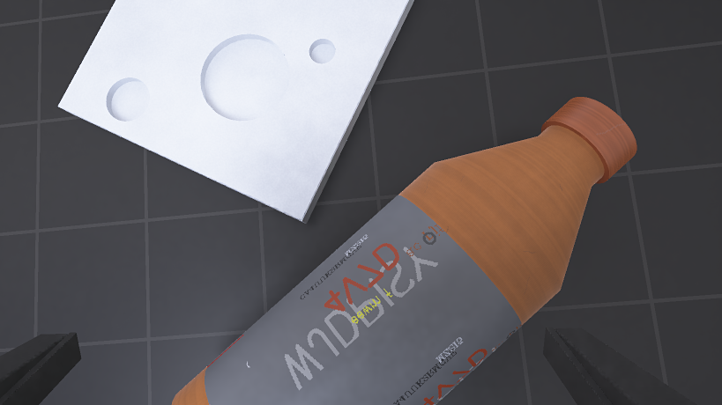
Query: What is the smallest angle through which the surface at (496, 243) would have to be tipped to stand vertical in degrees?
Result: about 82°
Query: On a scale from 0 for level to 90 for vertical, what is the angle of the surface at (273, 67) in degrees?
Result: about 0°
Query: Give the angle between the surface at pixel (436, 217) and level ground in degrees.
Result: about 29°
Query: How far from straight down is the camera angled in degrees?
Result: about 10°
